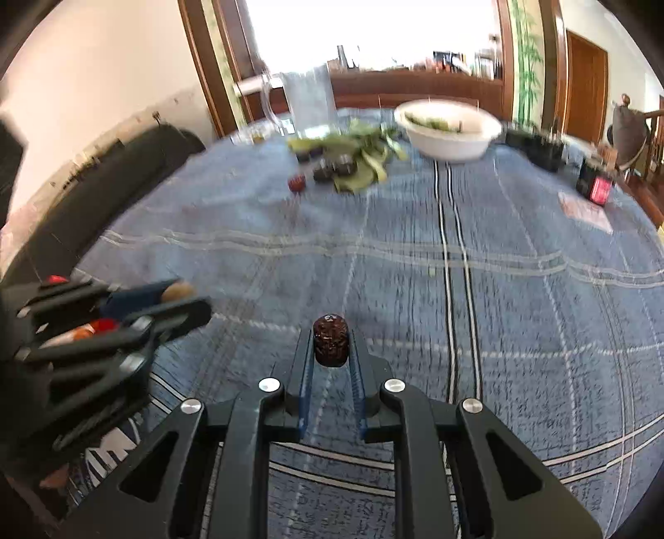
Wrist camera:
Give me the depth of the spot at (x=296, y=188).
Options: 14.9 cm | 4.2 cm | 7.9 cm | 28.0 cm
28.0 cm
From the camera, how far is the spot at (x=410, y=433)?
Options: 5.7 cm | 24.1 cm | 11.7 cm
5.7 cm
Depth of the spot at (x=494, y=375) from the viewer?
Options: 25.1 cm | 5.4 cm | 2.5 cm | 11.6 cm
11.6 cm
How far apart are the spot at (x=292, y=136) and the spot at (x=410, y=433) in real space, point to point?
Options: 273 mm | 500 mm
500 mm
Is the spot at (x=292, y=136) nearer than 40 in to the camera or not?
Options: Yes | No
Yes
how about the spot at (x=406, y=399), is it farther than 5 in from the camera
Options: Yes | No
No
